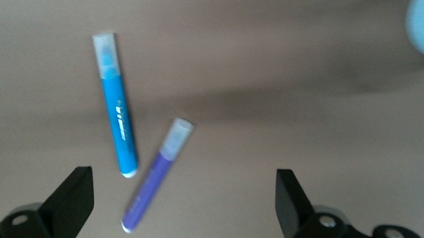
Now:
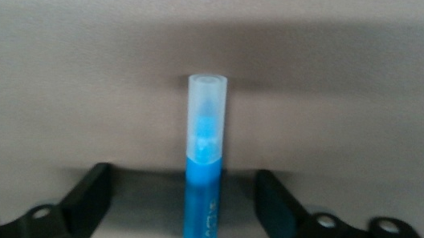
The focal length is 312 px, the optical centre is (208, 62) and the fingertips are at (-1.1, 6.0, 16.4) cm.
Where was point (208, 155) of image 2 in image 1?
[110, 73]
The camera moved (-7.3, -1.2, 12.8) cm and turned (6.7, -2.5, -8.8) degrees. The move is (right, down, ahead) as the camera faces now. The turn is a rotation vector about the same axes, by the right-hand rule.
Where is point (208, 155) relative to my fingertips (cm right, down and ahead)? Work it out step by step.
Same point in image 1: (110, 73)
Lens distortion: small
Without the rotation = (110, 73) rotated by (-6.7, 2.5, 8.8) degrees = (121, 95)
Parallax in x = 121 − 208 = -87 px
Pixels from centre = 121 − 208 = -87 px
Depth = (focal length × move right − pixels from centre × move ahead) / parallax = (312 × (-7.3) − (-87) × 12.8) / (-87) = (-2277.6 − (-1113.6)) / (-87) = -1164 / (-87) = 13.4 cm
Right of the camera = (x − centre x) × depth / focal length = (208 − 208) × 13.4 / 312 = 0.0 cm
Down from the camera = (y − centre y) × depth / focal length = (155 − 62) × 13.4 / 312 = 4.0 cm
Offset = (right, down, depth) − fingertips = (0.0, 4.0, 13.4) − (-1.1, 6.0, 16.4) = (1.1, -2.0, -3.0) cm
Between the fingers? no
